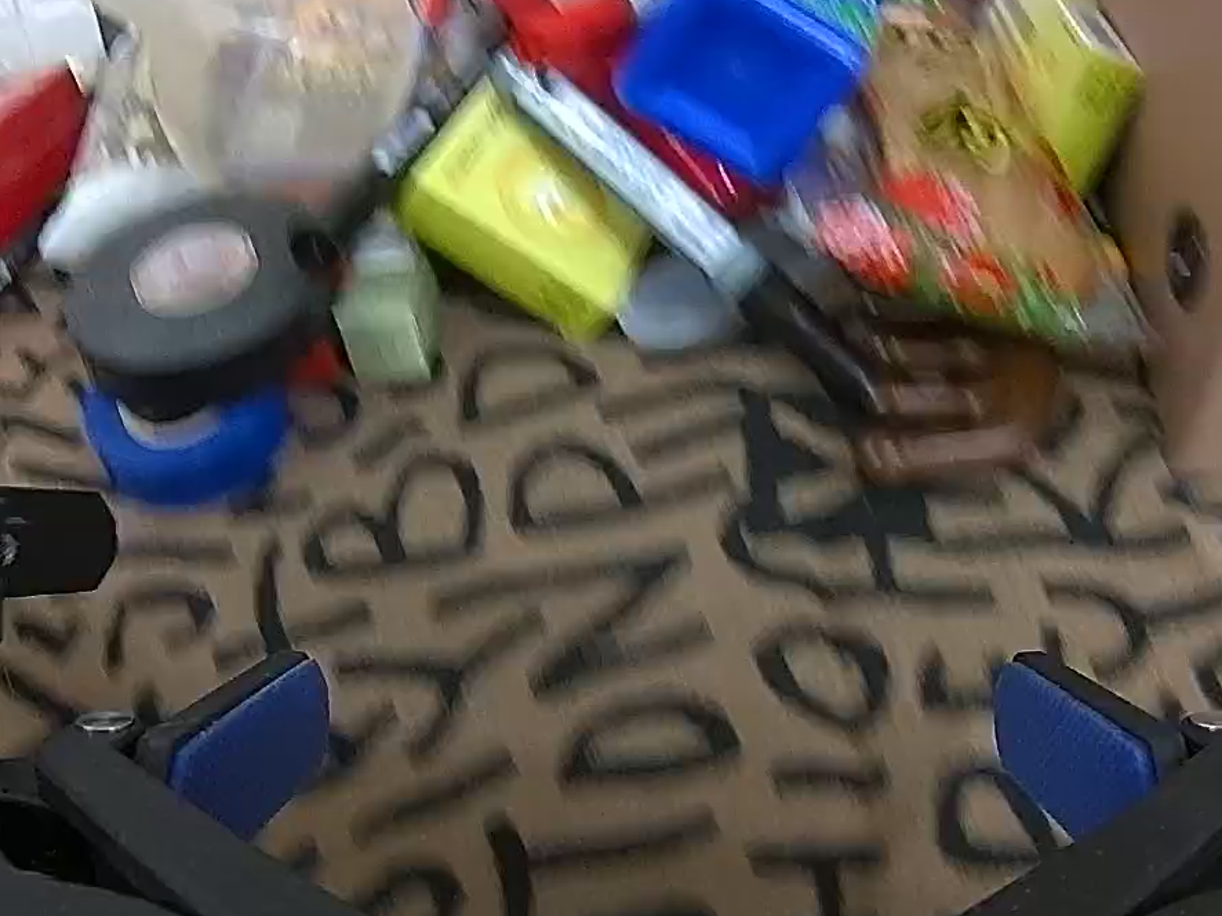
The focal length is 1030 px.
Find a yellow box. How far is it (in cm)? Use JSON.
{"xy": [497, 200], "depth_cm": 28.3}
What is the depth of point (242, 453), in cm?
25.4
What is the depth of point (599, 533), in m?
0.245
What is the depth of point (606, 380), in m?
0.284
